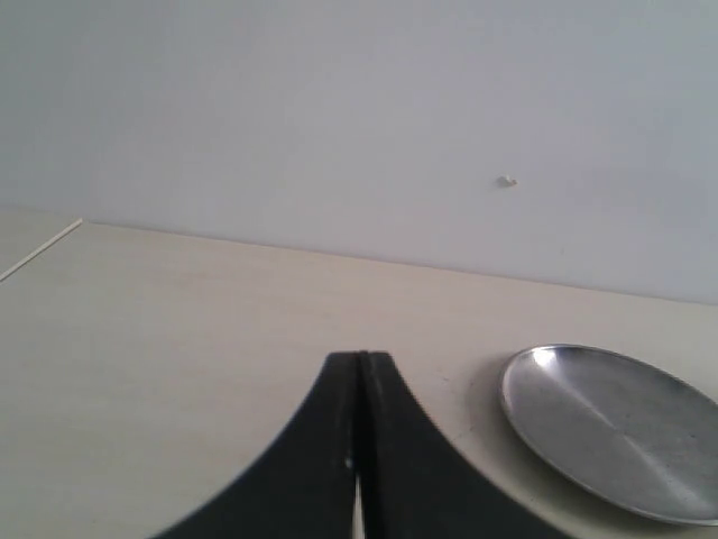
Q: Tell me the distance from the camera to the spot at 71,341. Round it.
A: 49 centimeters
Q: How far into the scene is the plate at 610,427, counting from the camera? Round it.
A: 46 centimeters
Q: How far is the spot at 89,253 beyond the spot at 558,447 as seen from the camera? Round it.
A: 21 centimeters
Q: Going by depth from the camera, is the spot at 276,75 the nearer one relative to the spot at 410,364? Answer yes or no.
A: no
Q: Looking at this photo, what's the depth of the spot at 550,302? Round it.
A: 66 centimeters
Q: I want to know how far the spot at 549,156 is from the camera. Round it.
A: 65 centimeters
